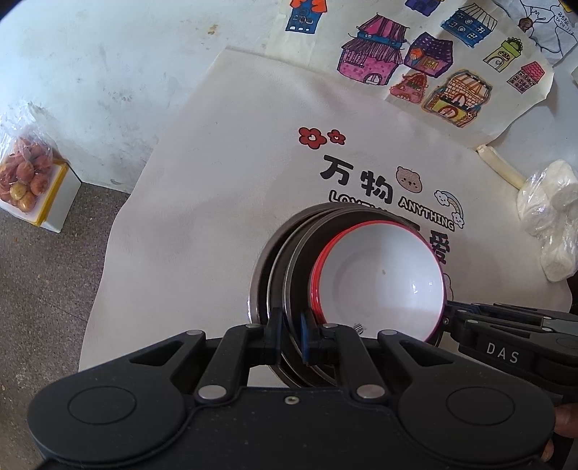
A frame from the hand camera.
The z-distance from the camera to the rolled paper located at (500, 166) is 34.6 centimetres.
Comparing the printed cloth located at (217, 174) with the larger steel bowl located at (262, 264), the nearer to the camera is the larger steel bowl.
In this image, the depth of the point at (218, 73) is roughly 28.0 centimetres.
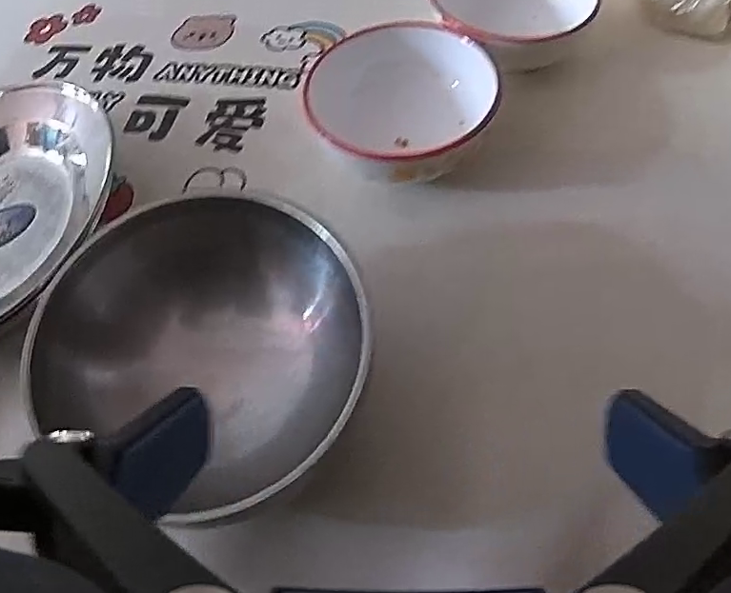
The z-distance from the camera to the point at (568, 202) is 30.6 centimetres.
Comparing the point at (157, 90) with the point at (686, 365), the nearer to the camera is the point at (686, 365).
In this image, the depth of the point at (377, 431) is roughly 26.3 centimetres.
